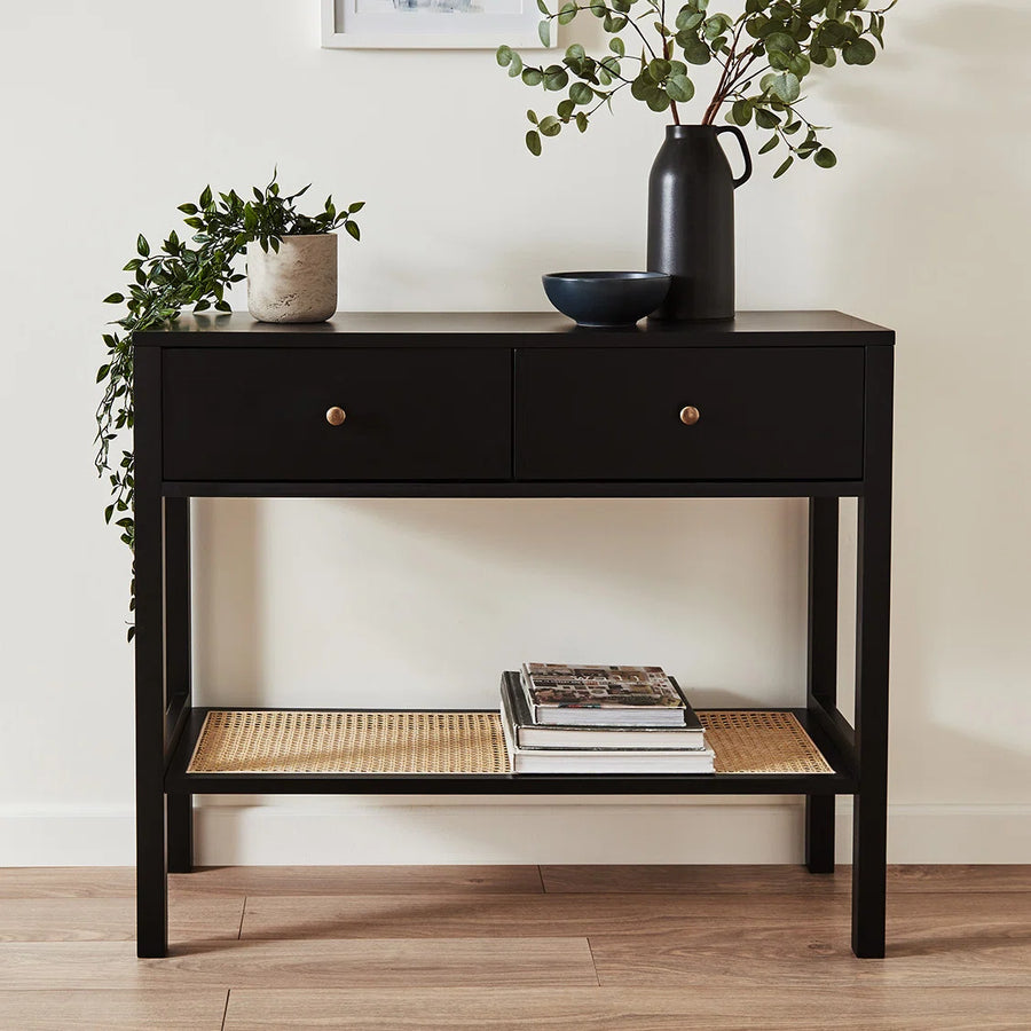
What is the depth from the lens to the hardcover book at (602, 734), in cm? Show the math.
Opposite edges: (504, 711), (697, 717)
Actual size parallel to the image plane ≈ 24.7 cm
Size in pixels = √((697 - 504)² + (717 - 711)²) = 193 px
Focal length ≈ 2540 px
Depth = focal length · actual size / size in pixels = 2540 · 24.7 / 193 = 325.1 cm
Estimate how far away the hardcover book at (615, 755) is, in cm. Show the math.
Opposite edges: (501, 719), (714, 770)
Actual size parallel to the image plane ≈ 27.7 cm
Size in pixels = √((714 - 501)² + (770 - 719)²) = 219 px
Depth = focal length · actual size / size in pixels = 2540 · 27.7 / 219 = 321.3 cm
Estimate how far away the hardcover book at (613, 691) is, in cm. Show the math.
Opposite edges: (525, 695), (682, 699)
Actual size parallel to the image plane ≈ 20.6 cm
Size in pixels = √((682 - 525)² + (699 - 695)²) = 157 px
Depth = focal length · actual size / size in pixels = 2540 · 20.6 / 157 = 333.3 cm
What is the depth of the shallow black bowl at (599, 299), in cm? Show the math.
Opposite edges: (542, 287), (670, 287)
Actual size parallel to the image plane ≈ 16.0 cm
Size in pixels = 670 - 542 = 128 px
Depth = focal length · actual size / size in pixels = 2540 · 16.0 / 128 = 317.5 cm
